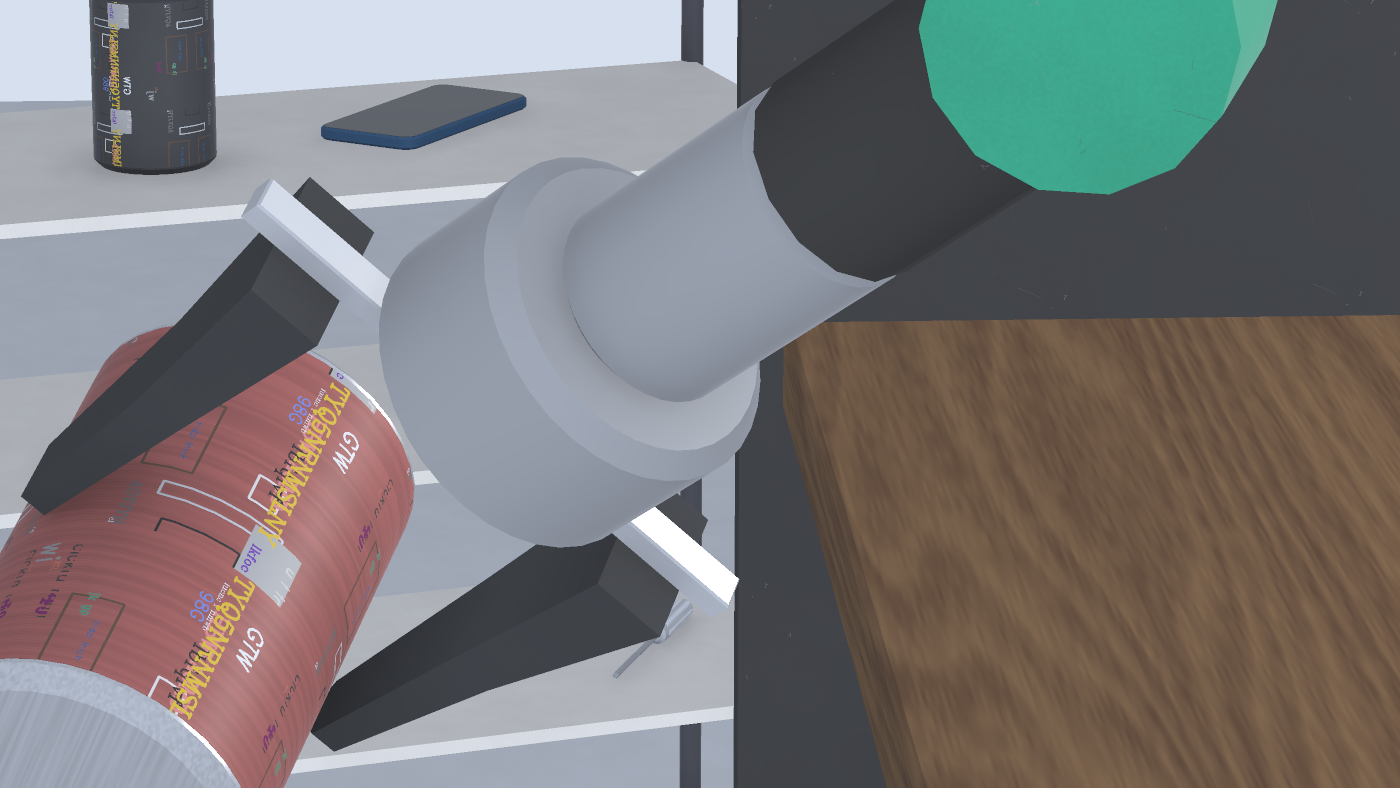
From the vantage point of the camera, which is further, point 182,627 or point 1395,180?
point 1395,180

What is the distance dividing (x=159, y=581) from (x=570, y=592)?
8.6cm

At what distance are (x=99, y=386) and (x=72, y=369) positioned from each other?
3.59 meters

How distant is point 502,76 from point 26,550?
232.4 centimetres

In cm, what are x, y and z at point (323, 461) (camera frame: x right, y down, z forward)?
(-7.8, 1.4, 107.8)

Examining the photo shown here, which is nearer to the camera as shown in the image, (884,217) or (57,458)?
(884,217)

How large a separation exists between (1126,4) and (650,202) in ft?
0.40

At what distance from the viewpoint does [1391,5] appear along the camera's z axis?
1.69 meters

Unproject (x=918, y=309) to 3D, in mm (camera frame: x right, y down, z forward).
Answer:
(72, -28, 1711)

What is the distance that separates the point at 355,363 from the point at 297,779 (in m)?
0.41

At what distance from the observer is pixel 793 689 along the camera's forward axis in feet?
5.72

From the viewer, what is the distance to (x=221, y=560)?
1.05 metres

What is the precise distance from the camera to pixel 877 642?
1.34 meters

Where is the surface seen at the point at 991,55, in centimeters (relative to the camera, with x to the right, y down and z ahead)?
(4.9, -5.7, 87.3)

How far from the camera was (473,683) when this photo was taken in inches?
41.39

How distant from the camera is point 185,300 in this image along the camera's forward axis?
4897mm

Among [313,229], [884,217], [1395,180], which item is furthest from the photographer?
[1395,180]

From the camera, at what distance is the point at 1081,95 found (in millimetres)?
871

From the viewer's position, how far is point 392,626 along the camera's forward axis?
11.077ft

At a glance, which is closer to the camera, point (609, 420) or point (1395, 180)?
point (609, 420)

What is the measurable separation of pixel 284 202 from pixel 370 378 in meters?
2.32

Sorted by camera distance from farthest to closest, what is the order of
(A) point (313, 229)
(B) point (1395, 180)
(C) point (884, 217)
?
(B) point (1395, 180) → (A) point (313, 229) → (C) point (884, 217)

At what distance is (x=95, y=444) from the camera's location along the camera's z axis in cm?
103.7
